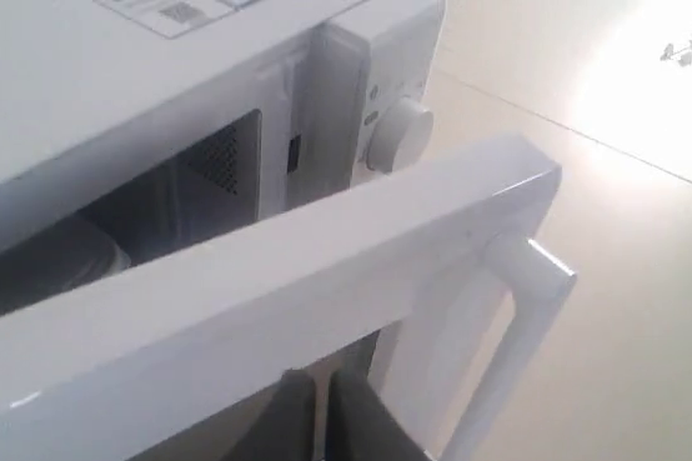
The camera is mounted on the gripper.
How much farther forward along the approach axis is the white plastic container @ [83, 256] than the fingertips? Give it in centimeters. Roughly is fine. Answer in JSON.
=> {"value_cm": 23}
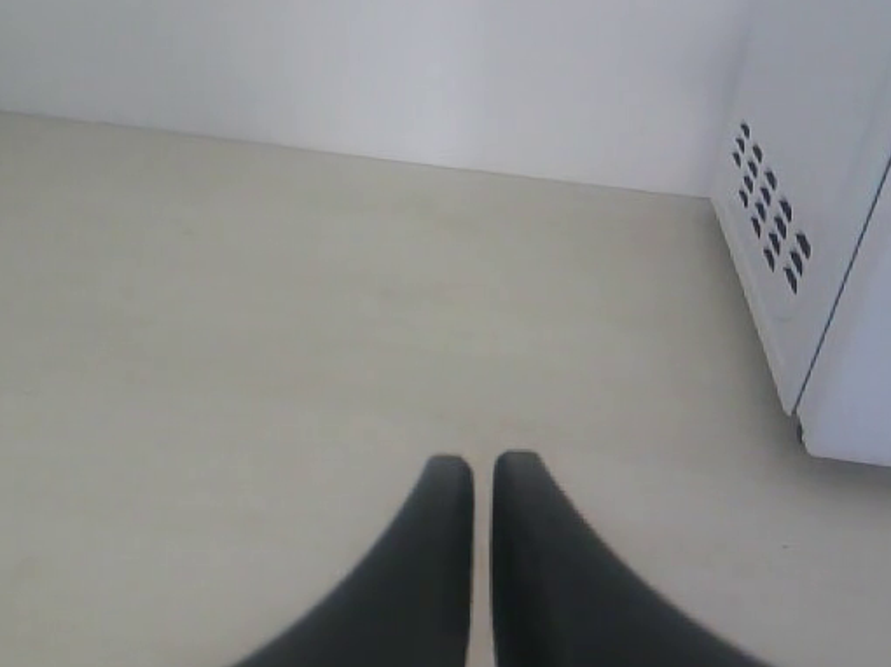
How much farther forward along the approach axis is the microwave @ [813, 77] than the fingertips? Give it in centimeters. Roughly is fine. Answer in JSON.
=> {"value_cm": 38}
